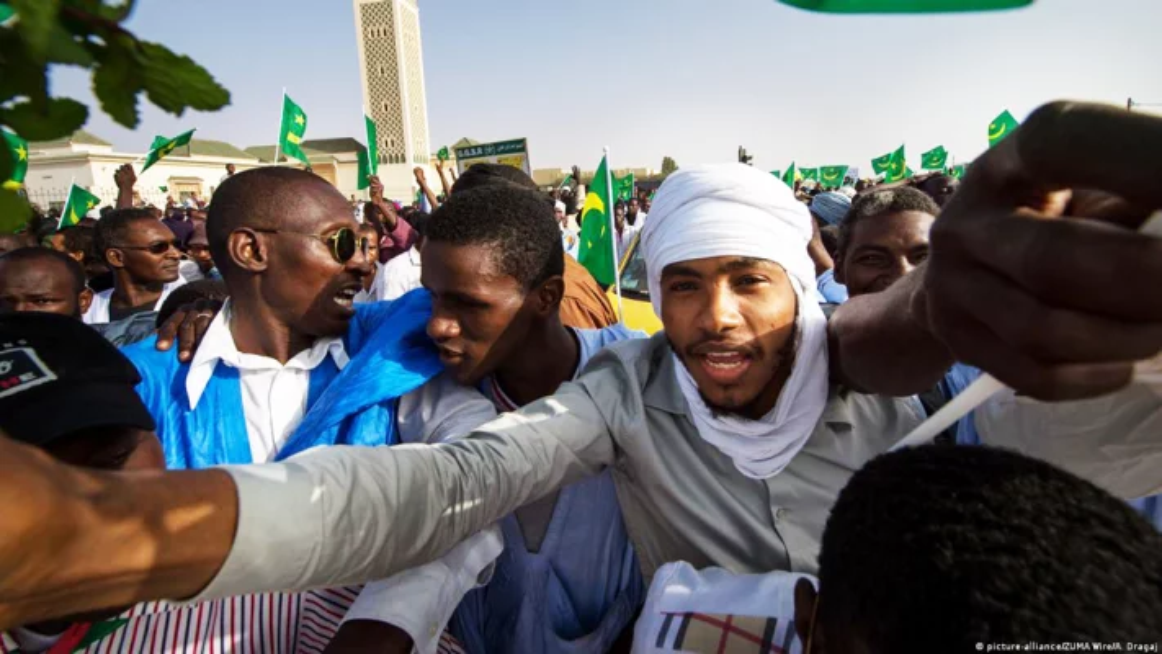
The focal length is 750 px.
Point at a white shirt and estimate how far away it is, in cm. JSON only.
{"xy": [412, 421], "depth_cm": 94.1}
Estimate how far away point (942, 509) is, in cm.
52.7
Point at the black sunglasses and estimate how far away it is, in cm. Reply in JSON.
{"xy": [335, 242], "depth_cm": 107.9}
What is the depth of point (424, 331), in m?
0.997
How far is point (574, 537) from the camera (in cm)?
94.5
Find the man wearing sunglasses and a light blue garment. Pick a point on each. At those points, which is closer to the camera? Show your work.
Man wearing sunglasses: pixel (134, 265), depth ≈ 195.2 cm
Light blue garment: pixel (329, 393), depth ≈ 93.1 cm
Comparison: 93.1 < 195.2
Answer: light blue garment
